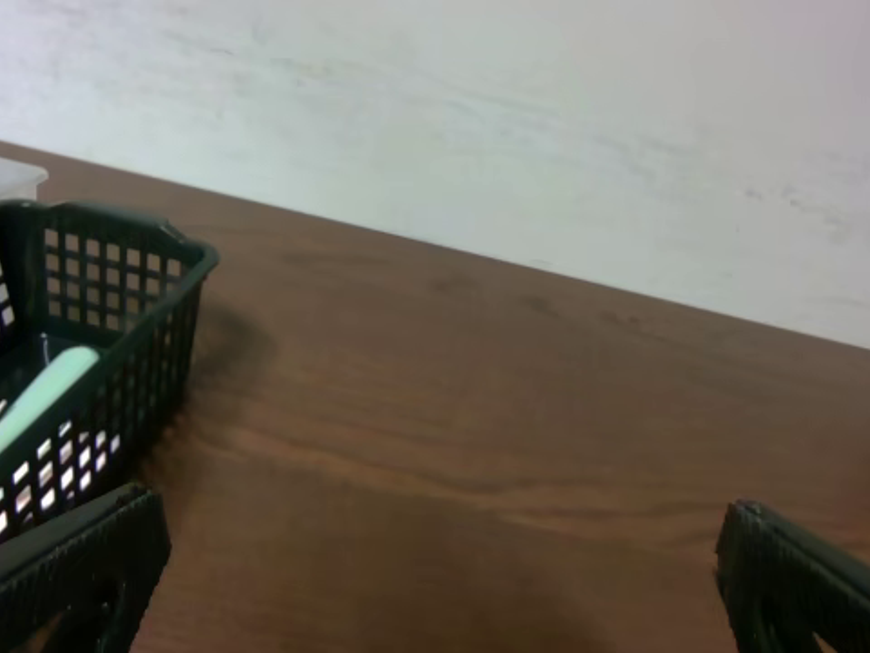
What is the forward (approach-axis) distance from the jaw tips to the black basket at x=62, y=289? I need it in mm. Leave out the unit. 248
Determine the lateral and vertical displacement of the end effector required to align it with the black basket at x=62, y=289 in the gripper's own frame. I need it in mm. 222 to the left, 53 down
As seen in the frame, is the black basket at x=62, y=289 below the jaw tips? no
